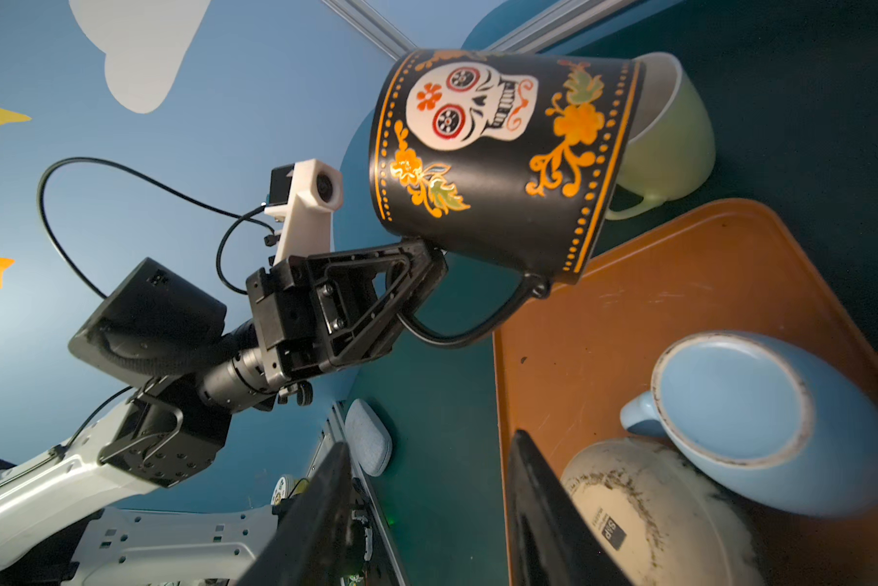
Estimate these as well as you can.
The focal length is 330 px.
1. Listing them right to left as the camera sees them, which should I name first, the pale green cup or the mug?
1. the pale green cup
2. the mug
1
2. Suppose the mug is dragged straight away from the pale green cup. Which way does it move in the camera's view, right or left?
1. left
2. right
1
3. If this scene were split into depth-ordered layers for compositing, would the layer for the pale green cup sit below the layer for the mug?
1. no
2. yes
2
